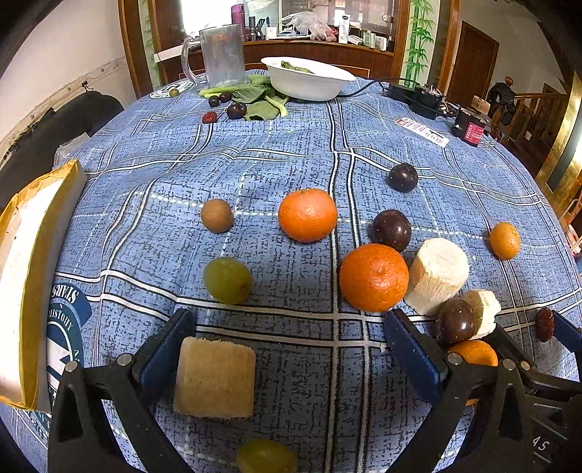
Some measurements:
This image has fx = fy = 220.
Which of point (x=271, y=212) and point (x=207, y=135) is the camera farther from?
point (x=207, y=135)
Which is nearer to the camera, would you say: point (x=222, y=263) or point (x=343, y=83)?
point (x=222, y=263)
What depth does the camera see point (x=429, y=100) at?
about 28.0 centimetres
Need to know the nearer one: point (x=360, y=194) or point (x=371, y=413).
point (x=371, y=413)
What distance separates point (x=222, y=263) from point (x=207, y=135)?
about 19.1 centimetres
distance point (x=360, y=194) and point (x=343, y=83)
about 21.6 centimetres
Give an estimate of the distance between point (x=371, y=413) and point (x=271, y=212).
about 14.0 centimetres
